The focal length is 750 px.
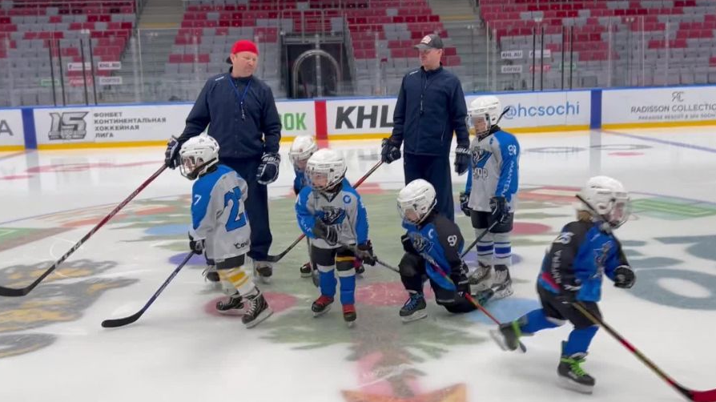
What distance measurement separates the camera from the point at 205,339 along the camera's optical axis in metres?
3.92

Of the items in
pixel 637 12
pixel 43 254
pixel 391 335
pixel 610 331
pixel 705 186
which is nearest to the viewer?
pixel 610 331

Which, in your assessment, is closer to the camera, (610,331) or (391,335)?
(610,331)

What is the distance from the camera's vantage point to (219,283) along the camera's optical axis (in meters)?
4.88

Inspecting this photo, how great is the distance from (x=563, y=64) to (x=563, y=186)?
6.59 m

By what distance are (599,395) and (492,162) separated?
5.47 ft

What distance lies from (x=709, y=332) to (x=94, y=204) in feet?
20.4

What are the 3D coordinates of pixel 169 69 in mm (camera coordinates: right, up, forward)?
(-3489, 2438, 13911)

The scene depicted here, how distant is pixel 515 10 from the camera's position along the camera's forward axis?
17.6 metres

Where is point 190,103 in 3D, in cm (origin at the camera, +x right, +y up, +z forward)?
(-310, 180, 1388)

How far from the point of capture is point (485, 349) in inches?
142

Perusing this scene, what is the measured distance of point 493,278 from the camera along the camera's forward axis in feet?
14.7

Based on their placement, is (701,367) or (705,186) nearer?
(701,367)

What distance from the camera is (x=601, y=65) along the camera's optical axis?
14263 millimetres

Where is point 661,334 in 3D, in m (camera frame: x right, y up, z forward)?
(1.54, -0.68, 3.77)

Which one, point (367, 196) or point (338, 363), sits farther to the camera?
point (367, 196)

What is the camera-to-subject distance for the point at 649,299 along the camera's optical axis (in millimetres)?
4331

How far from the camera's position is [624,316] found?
4043 millimetres

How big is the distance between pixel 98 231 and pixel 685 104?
461 inches

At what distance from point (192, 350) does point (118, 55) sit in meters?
11.2

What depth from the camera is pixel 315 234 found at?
3.89 m

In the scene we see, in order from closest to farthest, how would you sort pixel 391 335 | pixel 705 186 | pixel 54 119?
1. pixel 391 335
2. pixel 705 186
3. pixel 54 119

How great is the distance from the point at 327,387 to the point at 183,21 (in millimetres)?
15617
